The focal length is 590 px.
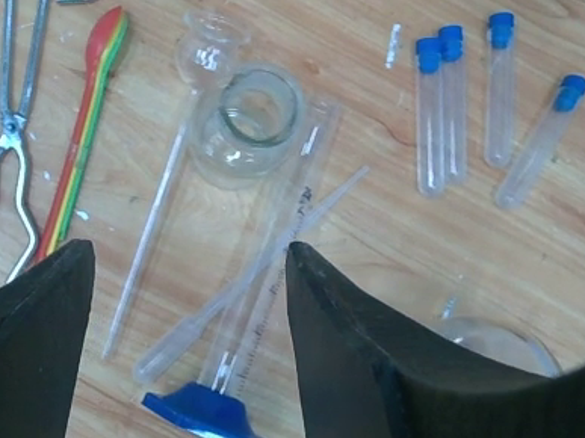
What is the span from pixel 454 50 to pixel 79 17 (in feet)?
0.650

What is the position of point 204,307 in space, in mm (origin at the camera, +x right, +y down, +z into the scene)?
(-43, 43, 288)

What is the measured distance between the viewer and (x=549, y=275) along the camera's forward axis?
33.3 centimetres

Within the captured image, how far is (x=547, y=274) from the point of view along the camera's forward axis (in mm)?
332

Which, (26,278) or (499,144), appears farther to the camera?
(499,144)

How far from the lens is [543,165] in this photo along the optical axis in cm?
33.6

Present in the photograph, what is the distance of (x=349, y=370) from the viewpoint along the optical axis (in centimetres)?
8.8

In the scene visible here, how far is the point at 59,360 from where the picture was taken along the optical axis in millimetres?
115

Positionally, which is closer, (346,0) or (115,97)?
(115,97)

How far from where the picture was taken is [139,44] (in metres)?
0.291

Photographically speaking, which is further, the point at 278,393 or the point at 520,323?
the point at 520,323

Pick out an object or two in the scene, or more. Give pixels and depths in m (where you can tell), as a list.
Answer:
- pipette (179, 345): 0.283 m
- small beaker (248, 124)
- metal tweezers (11, 126): 0.271 m

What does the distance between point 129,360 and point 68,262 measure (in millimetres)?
170

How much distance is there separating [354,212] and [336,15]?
4.20 inches

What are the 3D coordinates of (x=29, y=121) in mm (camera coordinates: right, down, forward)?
(-130, -48, 275)

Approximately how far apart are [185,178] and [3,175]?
0.292ft

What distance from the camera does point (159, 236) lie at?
0.286 m

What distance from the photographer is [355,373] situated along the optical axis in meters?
0.084
